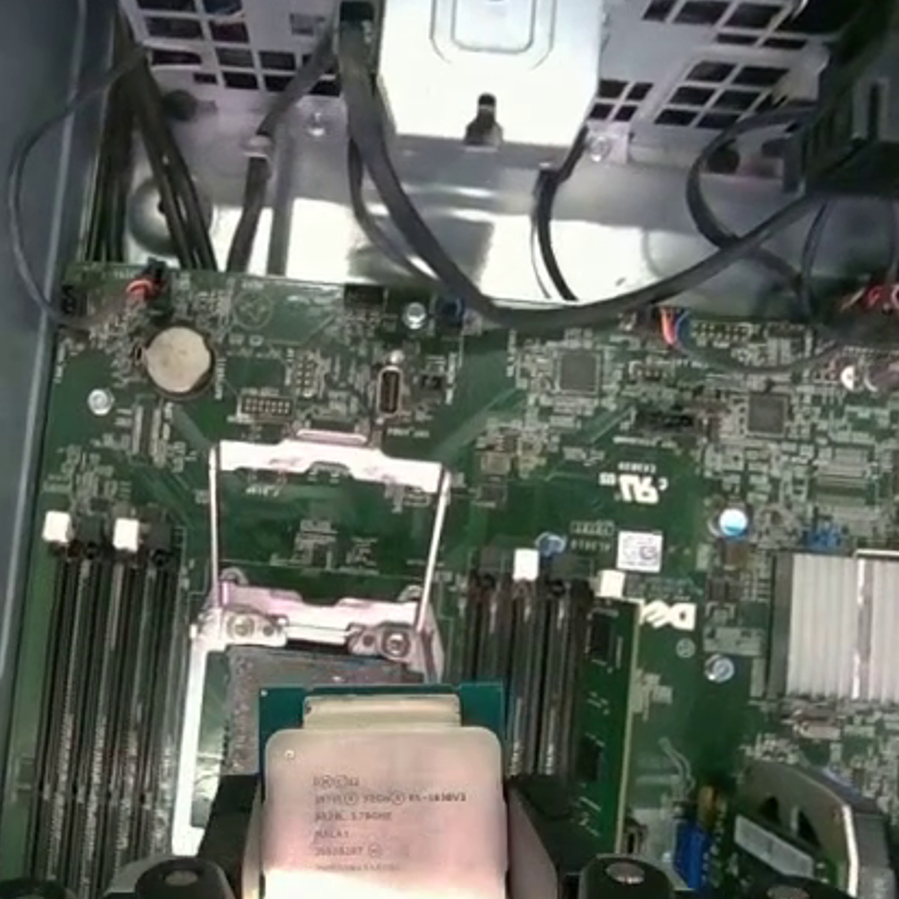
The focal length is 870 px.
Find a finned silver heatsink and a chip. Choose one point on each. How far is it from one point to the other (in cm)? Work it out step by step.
Finned silver heatsink: at (858, 621), depth ≈ 24.6 cm
Chip: at (767, 410), depth ≈ 26.3 cm
Offset in the image plane ≈ 6.5 cm
Depth offset = 26.3 − 24.6 = 1.7 cm
Distance = √(offset in the image plane² + depth offset²) = √(6.5² + 1.7²) = 6.7 cm
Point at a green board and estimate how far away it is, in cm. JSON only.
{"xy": [597, 447], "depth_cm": 26.4}
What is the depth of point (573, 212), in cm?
28.3
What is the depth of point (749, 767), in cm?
23.0
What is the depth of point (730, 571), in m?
0.260
